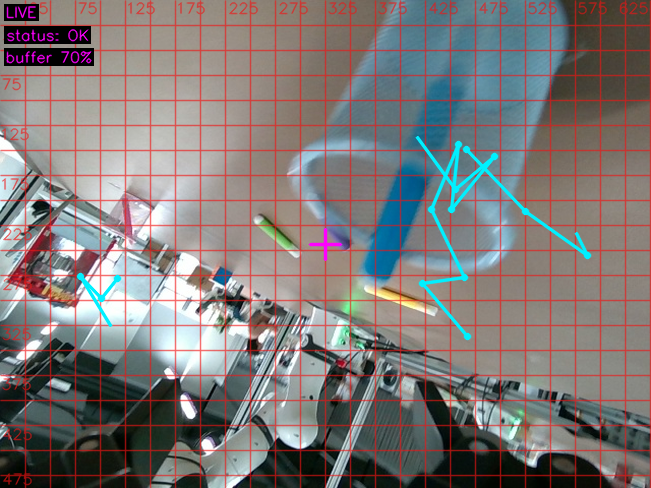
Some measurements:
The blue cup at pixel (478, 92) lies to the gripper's right.
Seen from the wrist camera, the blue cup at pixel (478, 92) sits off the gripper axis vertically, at eleven centimetres up.
